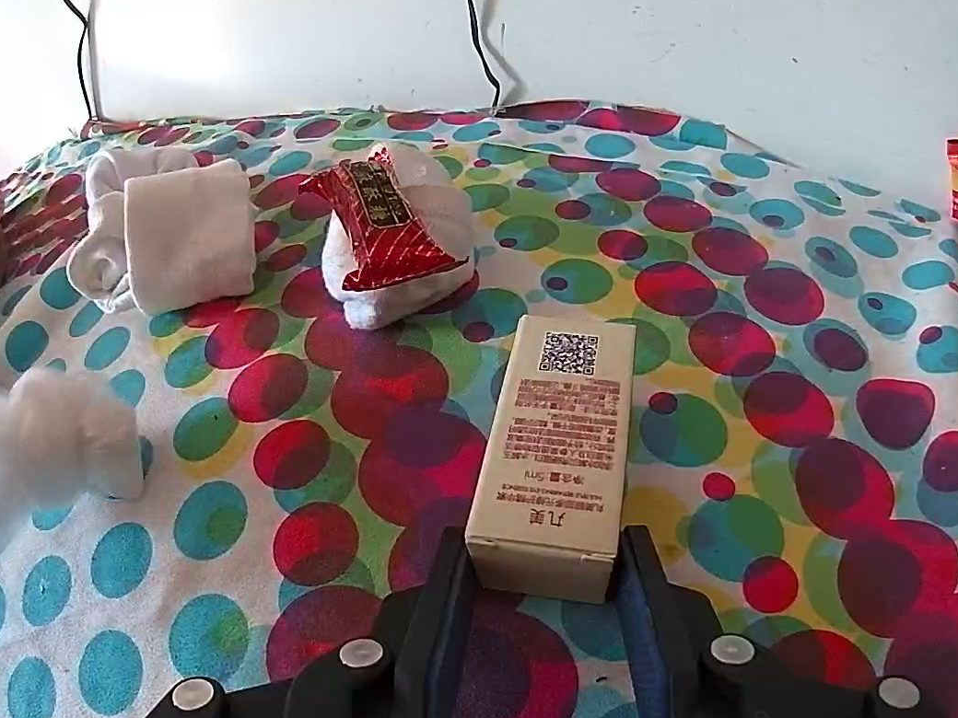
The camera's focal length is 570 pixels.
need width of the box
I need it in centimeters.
Roughly 2.8 centimeters.
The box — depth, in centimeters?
Roughly 11.6 centimeters from the viewpoint.
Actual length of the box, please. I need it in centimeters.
Roughly 6.6 centimeters.
